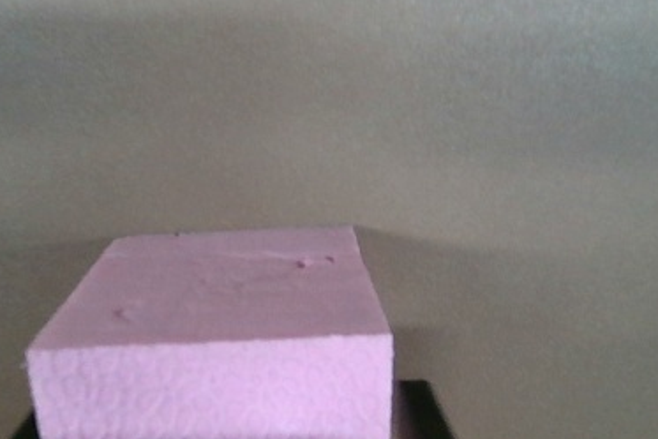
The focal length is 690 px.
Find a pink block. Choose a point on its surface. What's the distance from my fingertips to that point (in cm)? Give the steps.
Where the fingertips would meet: pixel (241, 402), depth: about 16.4 cm
Pink block: pixel (209, 372), depth: about 11.3 cm
Forward = object depth - fingertip depth = 11.3 - 16.4 = -5.1 cm
Right of the fingertips: about -0.2 cm
Down from the fingertips: about -2.3 cm
Total distance = sqrt(forward^2 + right^2 + down^2) = sqrt((-5.1)^2 + (-0.2)^2 + (-2.3)^2) = 5.6 cm
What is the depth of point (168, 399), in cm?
11.4
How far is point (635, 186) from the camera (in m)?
0.166
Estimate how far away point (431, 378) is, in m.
0.177
